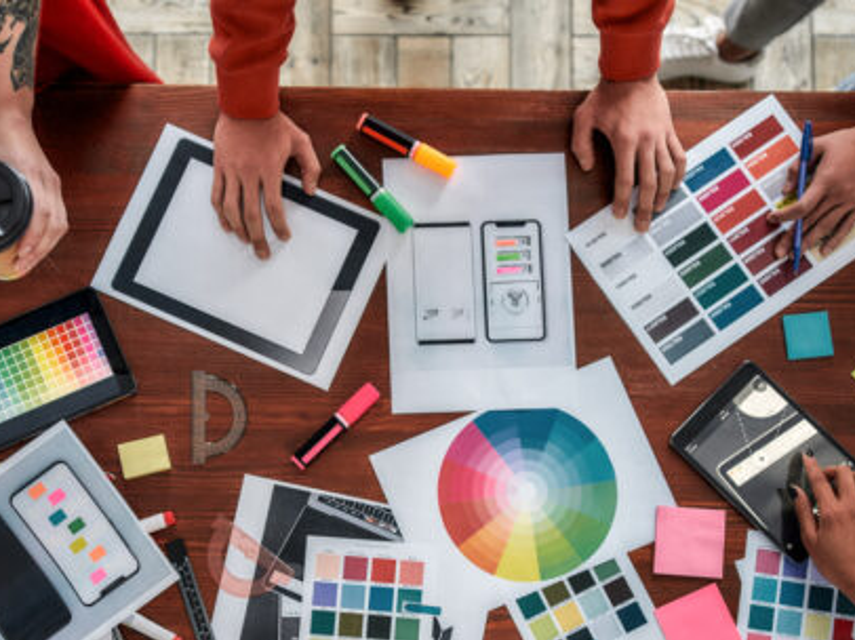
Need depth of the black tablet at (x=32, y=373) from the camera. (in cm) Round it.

111 centimetres.

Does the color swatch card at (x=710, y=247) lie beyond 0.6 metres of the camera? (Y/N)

Y.

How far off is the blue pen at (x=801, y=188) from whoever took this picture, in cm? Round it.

111 centimetres.

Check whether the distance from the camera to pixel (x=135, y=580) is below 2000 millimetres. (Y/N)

Y.

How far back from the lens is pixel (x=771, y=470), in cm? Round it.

111 centimetres.

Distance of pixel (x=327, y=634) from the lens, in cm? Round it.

110 centimetres.

